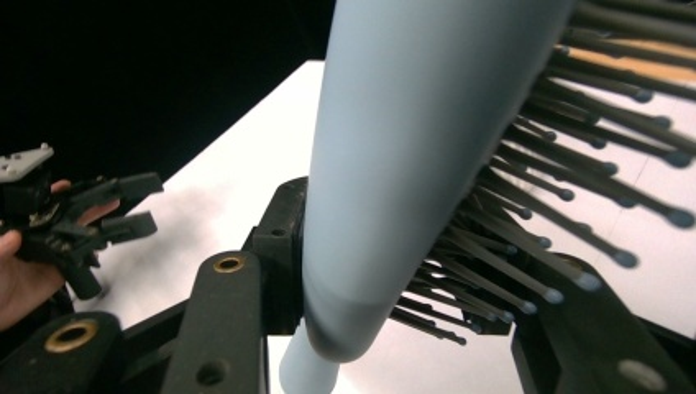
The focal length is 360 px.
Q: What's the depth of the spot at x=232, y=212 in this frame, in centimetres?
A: Around 41.7 centimetres.
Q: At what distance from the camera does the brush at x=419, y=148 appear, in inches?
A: The depth is 1.9 inches.
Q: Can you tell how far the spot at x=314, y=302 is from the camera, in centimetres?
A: Depth: 7.7 centimetres.
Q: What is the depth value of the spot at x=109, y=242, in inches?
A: Close to 12.4 inches.
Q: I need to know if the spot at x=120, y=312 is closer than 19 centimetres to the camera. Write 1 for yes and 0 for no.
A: 0
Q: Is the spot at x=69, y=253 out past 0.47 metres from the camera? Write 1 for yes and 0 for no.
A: 0
